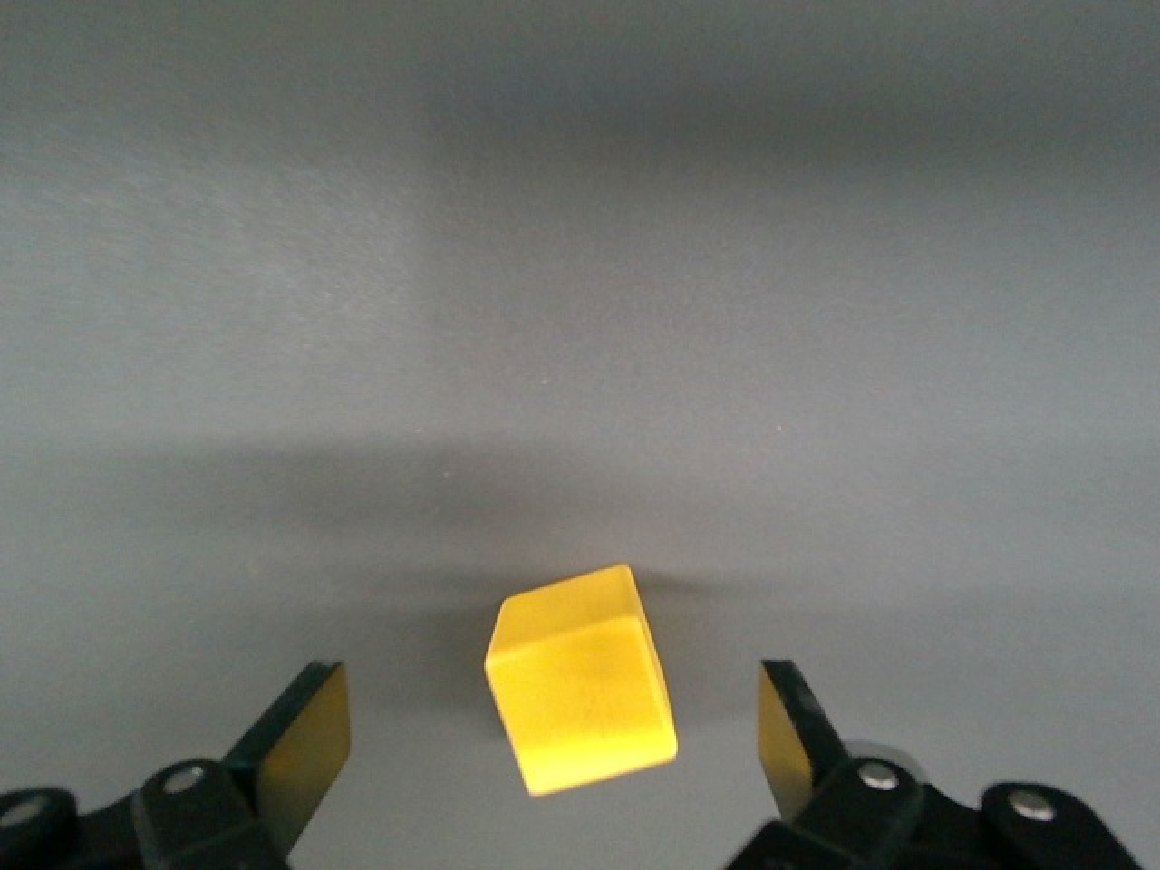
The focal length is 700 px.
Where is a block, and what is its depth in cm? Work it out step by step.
Location: (580, 680)
Edges: (548, 586), (606, 779)
Apparent span = √((606 − 548)² + (779 − 586)²) = 202 px
Physical span ≈ 6.6 cm
Depth = focal length × physical span ÷ apparent span = 700 × 6.6 ÷ 202 = 22.9 cm
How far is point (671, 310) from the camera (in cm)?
24.6
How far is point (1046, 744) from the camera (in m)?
0.270
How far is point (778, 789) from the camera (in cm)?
13.2
